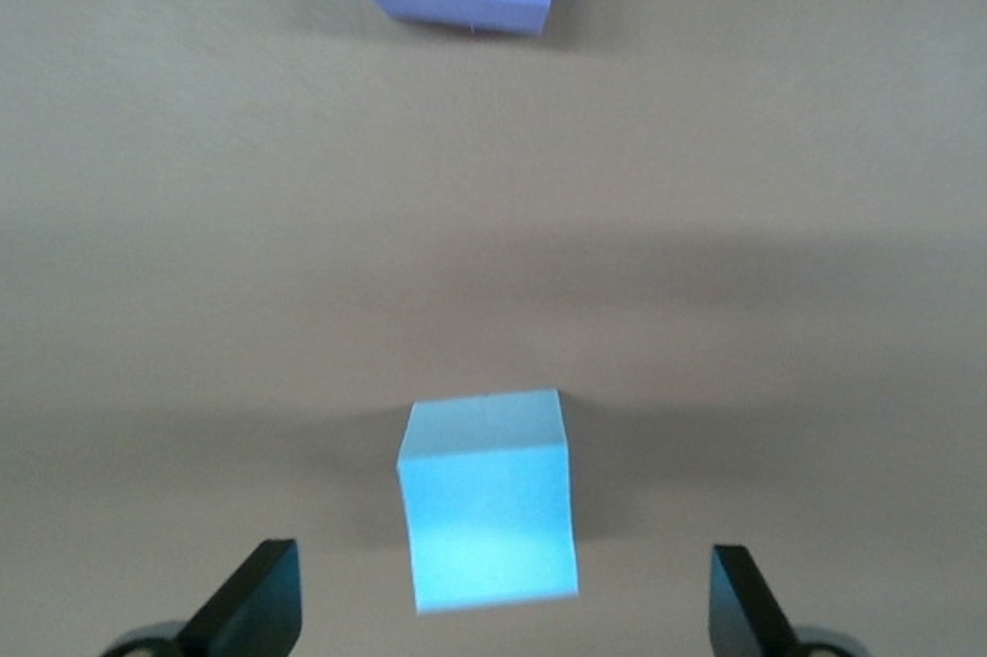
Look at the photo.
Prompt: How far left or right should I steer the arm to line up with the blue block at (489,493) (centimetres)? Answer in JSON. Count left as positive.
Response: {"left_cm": 1.3}

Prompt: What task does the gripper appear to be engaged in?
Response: The gripper appears to be positioning itself to pick up a block.

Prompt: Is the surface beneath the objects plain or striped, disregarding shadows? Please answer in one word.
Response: Plain

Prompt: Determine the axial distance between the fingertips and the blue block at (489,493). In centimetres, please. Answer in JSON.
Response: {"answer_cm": 8.1}

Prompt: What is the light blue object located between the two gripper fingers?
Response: A light blue block

